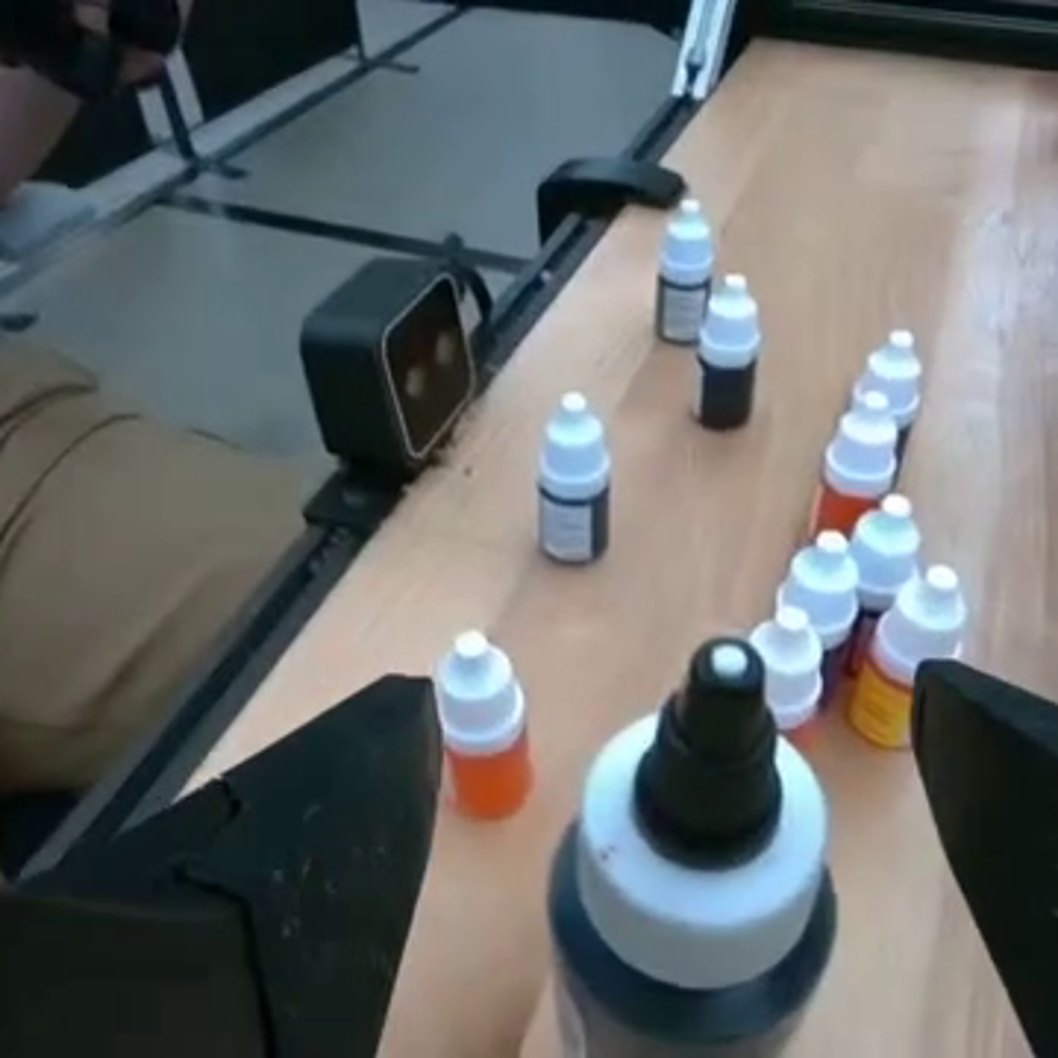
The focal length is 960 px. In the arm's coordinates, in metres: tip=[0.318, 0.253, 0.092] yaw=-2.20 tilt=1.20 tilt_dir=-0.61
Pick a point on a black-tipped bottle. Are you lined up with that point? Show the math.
Black-tipped bottle: pixel (692, 915)
Where the gripper would land if lowered vertically: (674, 1029)
Error right in the picture ≈ 0.000 m
Error up in the picture ≈ -0.024 m, after correcting for the viewing angle (in raw pixels, the point is above the landing spot)
Picture right, in the arm's axes = (cos(yaw), sin(yaw)) = (cos(-2.20), sin(-2.20)) = (-0.589, -0.808)
Picture up, in the arm's axes = (-sin(yaw), cos(yaw)) = (0.808, -0.589)
Move = error right · picture right + error up · picture up = 0.000 · (-0.589, -0.808) + (-0.024) · (0.808, -0.589) = (-0.019, 0.014) m
Target = tip + move = (0.318, 0.253) + (-0.019, 0.014) = (0.299, 0.267) m
Length of the move = √((-0.019)² + 0.014²) = 0.024 m
Lined up (within 0.02 m)? 0.024 ≥ 0.02, so no
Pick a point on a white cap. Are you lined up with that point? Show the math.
White cap: pixel (477, 689)
Where the gripper would land if lowered vertically: (674, 1029)
Error right in the picture ≈ -0.034 m
Error up in the picture ≈ 0.045 m
Picture right, in the arm's axes = (cos(yaw), sin(yaw)) = (cos(-2.20), sin(-2.20)) = (-0.589, -0.808)
Picture up, in the arm's axes = (-sin(yaw), cos(yaw)) = (0.808, -0.589)
Move = error right · picture right + error up · picture up = -0.034 · (-0.589, -0.808) + 0.045 · (0.808, -0.589) = (0.056, 0.001) m
Target = tip + move = (0.318, 0.253) + (0.056, 0.001) = (0.374, 0.254) m
Length of the move = √(0.056² + 0.001²) = 0.056 m
Lined up (within 0.02 m)? 0.056 ≥ 0.02, so no
